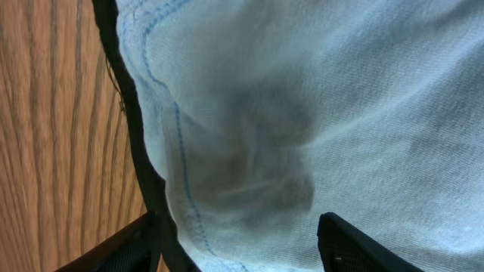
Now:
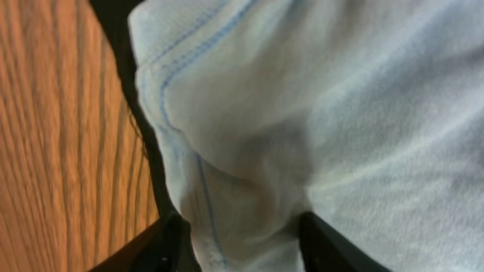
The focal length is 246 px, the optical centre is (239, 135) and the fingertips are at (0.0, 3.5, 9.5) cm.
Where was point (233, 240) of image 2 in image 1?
[206, 194]
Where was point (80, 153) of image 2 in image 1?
[53, 108]
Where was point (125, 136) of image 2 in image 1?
[102, 90]
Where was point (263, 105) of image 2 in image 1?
[244, 60]
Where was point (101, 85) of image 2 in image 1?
[78, 34]
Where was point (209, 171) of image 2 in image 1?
[187, 127]
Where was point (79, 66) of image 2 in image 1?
[52, 11]
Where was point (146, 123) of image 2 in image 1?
[125, 74]
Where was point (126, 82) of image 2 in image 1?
[105, 29]
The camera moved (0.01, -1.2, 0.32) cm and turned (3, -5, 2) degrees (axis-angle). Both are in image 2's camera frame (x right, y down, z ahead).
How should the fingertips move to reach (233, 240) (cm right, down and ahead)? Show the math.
Match in image 1: (206, 194)
Lens distortion: small
Without the rotation = (206, 194) rotated by (-3, 5, -2) degrees = (230, 208)
Disparity in y = 208 − 240 = -32 px
Pixels from centre = 208 − 135 = 73 px
Depth = (focal length × move down − pixels from centre × move ahead) / disparity = (246 × (-1.2) − 73 × 0.32) / (-32) = (-295.2 − 23.36) / (-32) = -318.56 / (-32) = 10.0 cm
Right of the camera = (x − centre x) × depth / focal length = (233 − 239) × 10.0 / 246 = -0.2 cm
Down from the camera = (y − centre y) × depth / focal length = (240 − 135) × 10.0 / 246 = 4.3 cm
Offset = (right, down, depth) − fingertips = (-0.2, 4.3, 10.0) − (0.0, 3.5, 9.5) = (-0.2, 0.8, 0.5) cm
Would closing now pinch that exact spot? yes
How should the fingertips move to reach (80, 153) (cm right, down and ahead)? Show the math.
Match in image 1: (53, 108)
Lens distortion: small
Without the rotation = (53, 108) rotated by (-3, 5, -2) degrees = (85, 128)
Disparity in y = 128 − 153 = -25 px
Pixels from centre = 128 − 135 = -7 px
Depth = (focal length × move down − pixels from centre × move ahead) / disparity = (246 × (-1.2) − (-7) × 0.32) / (-25) = (-295.2 − (-2.24)) / (-25) = -292.96 / (-25) = 11.7 cm
Right of the camera = (x − centre x) × depth / focal length = (80 − 239) × 11.7 / 246 = -7.6 cm
Down from the camera = (y − centre y) × depth / focal length = (153 − 135) × 11.7 / 246 = 0.9 cm
Offset = (right, down, depth) − fingertips = (-7.6, 0.9, 11.7) − (0.0, 3.5, 9.5) = (-7.6, -2.6, 2.2) cm
Would closing now pinch that exact spot? no
